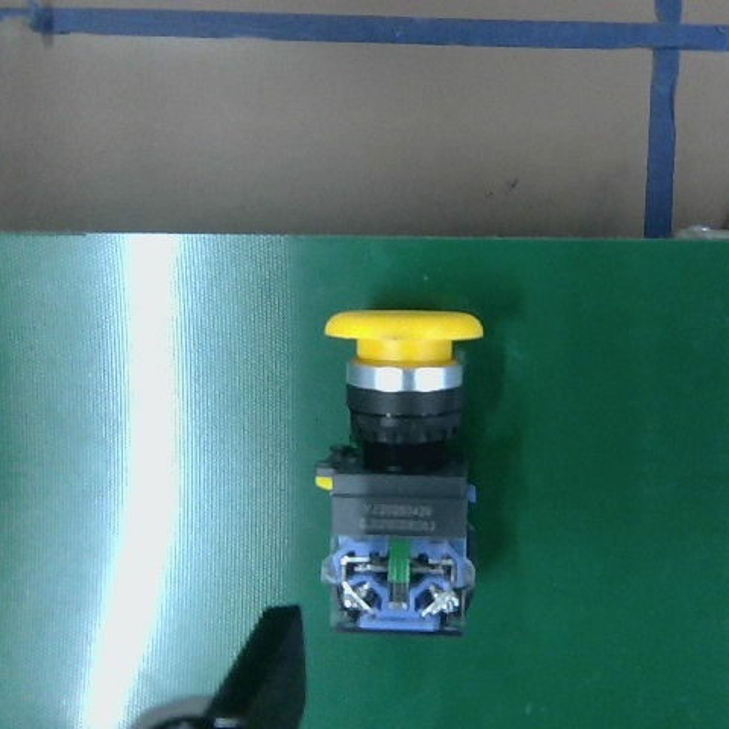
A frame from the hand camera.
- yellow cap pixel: (401,324)
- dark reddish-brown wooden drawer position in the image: Not in frame.
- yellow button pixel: (398,486)
